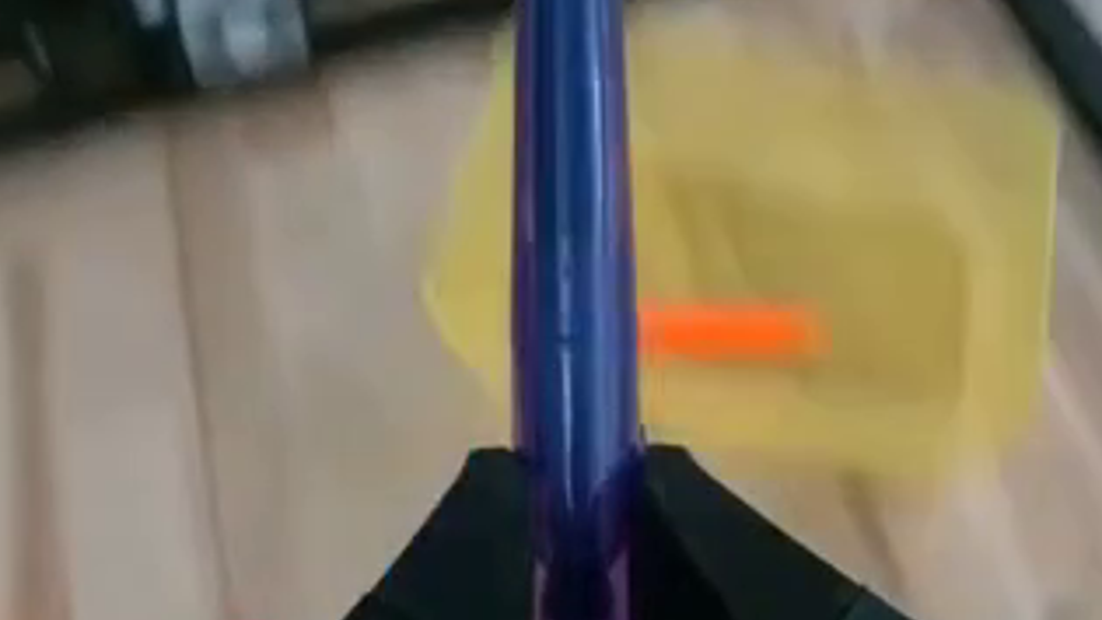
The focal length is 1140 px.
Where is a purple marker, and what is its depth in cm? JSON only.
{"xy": [578, 429], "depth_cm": 10.5}
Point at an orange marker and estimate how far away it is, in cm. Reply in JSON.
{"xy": [701, 331], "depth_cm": 40.6}
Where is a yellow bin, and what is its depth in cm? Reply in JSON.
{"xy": [841, 187], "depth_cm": 43.5}
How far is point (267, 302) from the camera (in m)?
0.44
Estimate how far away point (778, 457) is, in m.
0.39
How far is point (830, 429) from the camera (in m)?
0.39
